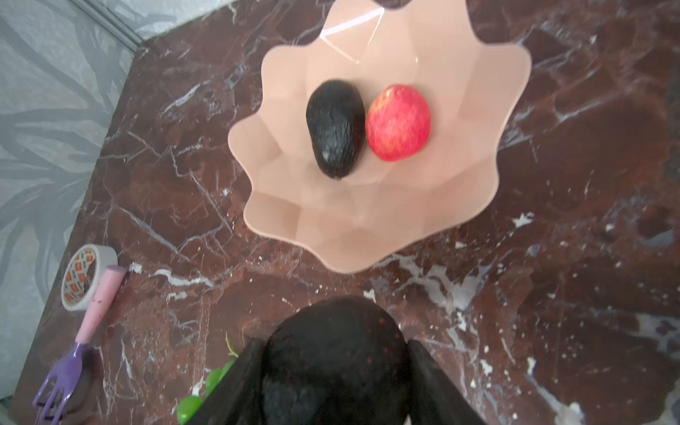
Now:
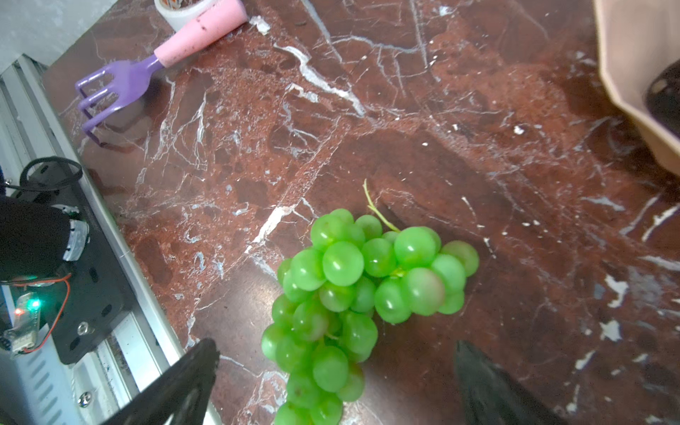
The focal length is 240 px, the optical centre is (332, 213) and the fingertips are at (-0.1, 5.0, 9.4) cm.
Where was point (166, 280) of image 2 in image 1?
out of view
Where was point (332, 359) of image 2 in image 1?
out of view
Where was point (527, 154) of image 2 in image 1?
[298, 249]
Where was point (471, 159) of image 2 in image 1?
[276, 272]
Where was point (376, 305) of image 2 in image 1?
out of view
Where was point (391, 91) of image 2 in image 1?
[221, 259]
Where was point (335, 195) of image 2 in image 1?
[220, 351]
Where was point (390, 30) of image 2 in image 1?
[205, 222]
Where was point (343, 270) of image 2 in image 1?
out of view
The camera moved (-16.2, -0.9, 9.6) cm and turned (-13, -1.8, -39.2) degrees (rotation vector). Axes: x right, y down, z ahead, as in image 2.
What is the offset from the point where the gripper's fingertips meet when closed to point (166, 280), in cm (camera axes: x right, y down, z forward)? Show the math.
Match in image 1: out of view, so can't triangulate
Estimated depth ≈ 20.5 cm
Right of the camera ≈ -14.1 cm
Down from the camera ≈ 5.4 cm
From the fingertips = (right, down, depth) - fingertips = (-14.1, 5.4, 20.5) - (-0.1, 5.0, 9.4) = (-14.0, 0.4, 11.1) cm
If I closed now, would that point be between the fingertips? no
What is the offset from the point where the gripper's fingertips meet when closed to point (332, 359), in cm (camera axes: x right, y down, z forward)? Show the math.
Match in image 1: out of view, so can't triangulate
Estimated depth ≈ 11.8 cm
Right of the camera ≈ 0.0 cm
Down from the camera ≈ 6.7 cm
From the fingertips = (right, down, depth) - fingertips = (0.0, 6.7, 11.8) - (-0.1, 5.0, 9.4) = (0.1, 1.7, 2.4) cm
If I closed now, would that point be between the fingertips? no
